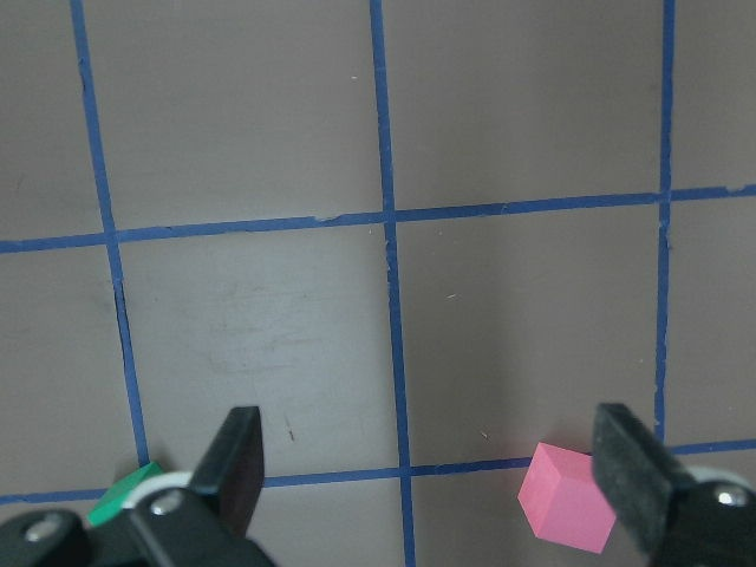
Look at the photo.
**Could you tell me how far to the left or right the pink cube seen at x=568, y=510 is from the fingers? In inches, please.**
5.2in to the right

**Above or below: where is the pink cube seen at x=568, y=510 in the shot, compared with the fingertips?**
below

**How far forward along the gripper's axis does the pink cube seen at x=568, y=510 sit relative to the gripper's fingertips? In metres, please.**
0.262m

